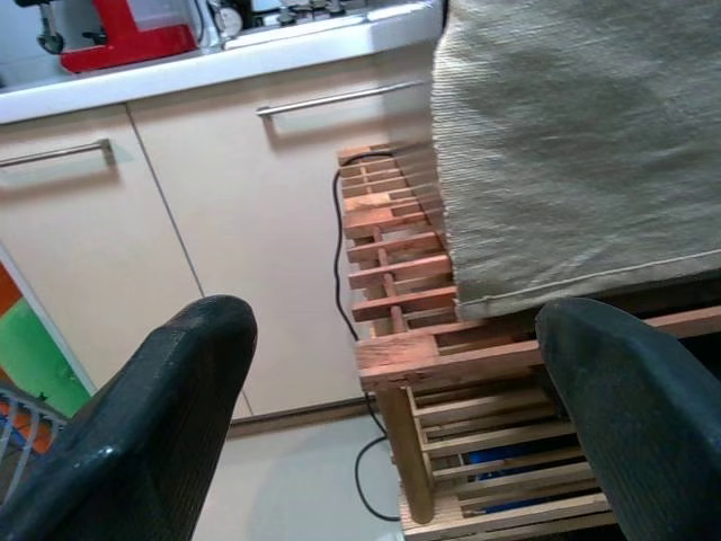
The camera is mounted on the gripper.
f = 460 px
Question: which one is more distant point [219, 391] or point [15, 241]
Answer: point [15, 241]

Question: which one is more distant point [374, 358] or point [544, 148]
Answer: point [374, 358]

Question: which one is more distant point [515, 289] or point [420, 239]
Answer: point [420, 239]

